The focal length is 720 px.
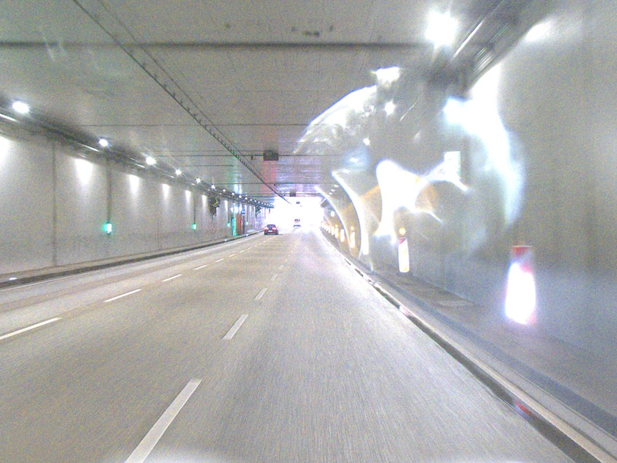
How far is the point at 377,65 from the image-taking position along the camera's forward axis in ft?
55.1

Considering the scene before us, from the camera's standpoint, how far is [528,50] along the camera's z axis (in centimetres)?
1079

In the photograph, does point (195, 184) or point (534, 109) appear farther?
point (195, 184)

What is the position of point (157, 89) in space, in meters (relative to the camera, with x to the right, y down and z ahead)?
(-4.06, -3.63, 19.41)

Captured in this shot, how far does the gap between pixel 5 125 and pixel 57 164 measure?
4609 mm

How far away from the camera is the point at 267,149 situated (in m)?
34.2

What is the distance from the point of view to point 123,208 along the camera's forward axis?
3587 centimetres

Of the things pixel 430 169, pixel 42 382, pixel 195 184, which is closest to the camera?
pixel 42 382

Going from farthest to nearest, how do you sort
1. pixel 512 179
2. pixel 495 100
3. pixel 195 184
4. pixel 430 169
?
pixel 195 184, pixel 430 169, pixel 495 100, pixel 512 179

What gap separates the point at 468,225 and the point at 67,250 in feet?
57.5

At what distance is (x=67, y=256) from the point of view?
1079 inches

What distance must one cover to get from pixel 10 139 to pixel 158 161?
724 inches

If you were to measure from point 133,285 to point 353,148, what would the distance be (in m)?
16.7

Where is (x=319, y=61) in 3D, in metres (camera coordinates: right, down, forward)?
(0.25, -3.67, 16.36)

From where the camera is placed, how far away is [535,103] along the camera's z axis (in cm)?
1055

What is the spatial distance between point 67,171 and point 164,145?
5.69 metres

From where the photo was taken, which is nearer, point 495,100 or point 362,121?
point 495,100

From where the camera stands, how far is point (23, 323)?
12.1m

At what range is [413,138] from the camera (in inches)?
901

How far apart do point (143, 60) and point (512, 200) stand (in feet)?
28.8

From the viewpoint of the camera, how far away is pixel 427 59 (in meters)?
16.2

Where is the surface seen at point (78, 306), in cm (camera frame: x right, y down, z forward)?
(-465, 144, 1471)
